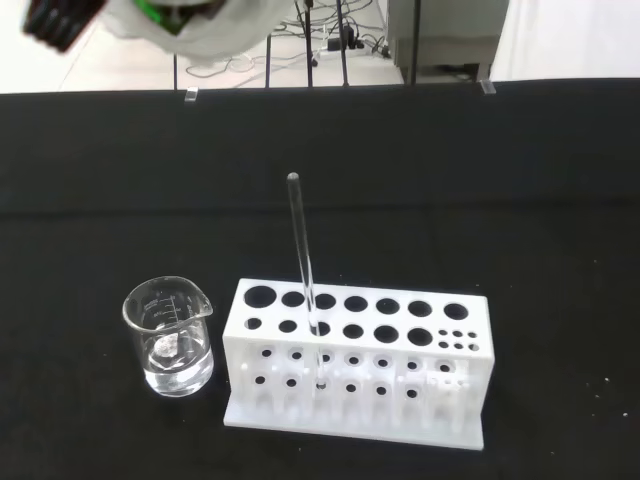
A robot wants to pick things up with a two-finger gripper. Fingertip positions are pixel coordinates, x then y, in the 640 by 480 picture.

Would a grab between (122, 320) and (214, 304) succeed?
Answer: Yes

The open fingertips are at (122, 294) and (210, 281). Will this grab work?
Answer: No

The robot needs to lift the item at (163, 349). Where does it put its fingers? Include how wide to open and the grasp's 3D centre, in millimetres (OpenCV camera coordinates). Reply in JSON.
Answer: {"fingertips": [[120, 338], [220, 310]], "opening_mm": 90, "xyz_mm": [-136, 75, 551]}

